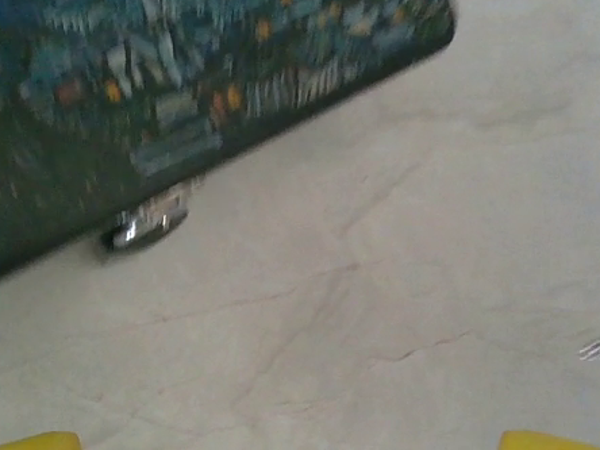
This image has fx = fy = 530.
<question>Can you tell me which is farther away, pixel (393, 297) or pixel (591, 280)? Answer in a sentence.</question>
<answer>Pixel (591, 280) is the farther one.</answer>
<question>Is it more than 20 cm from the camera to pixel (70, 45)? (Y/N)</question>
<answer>N</answer>
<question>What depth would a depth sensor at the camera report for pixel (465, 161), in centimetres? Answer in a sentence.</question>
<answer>The camera is 30.4 cm from pixel (465, 161).</answer>
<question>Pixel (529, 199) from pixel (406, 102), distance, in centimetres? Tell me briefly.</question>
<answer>10.3 cm or so.</answer>
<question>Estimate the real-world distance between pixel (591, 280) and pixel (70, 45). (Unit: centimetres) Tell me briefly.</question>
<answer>Straight line: 33.5 cm.</answer>
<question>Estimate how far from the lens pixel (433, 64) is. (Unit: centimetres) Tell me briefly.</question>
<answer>Roughly 30.1 cm from the viewpoint.</answer>
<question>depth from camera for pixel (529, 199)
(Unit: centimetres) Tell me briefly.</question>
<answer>Maybe 32.6 cm.</answer>
